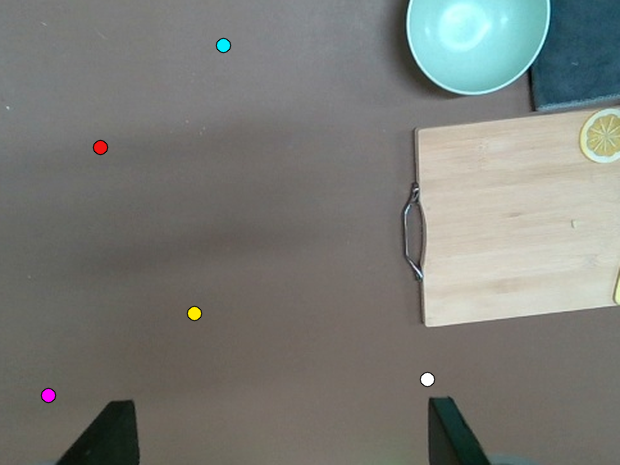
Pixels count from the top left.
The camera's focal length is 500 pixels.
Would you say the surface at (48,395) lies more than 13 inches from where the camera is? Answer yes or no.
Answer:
Yes.
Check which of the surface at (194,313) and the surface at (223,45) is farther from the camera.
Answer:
The surface at (194,313) sits farther back.
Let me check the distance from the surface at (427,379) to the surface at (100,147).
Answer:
That's roughly 18.6 inches.
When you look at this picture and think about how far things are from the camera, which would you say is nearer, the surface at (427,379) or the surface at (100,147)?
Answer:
The surface at (100,147) is closer to the camera.
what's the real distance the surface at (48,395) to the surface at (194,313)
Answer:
Just about 8.7 inches.
